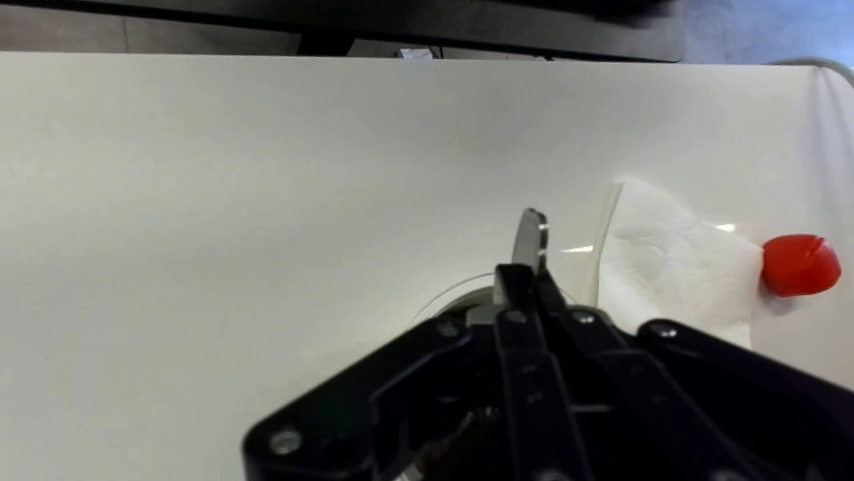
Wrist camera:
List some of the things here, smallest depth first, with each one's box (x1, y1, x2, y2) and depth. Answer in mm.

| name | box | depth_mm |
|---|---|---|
| white paper napkin | [598, 180, 763, 349] | 386 |
| red plastic object | [762, 234, 841, 297] | 406 |

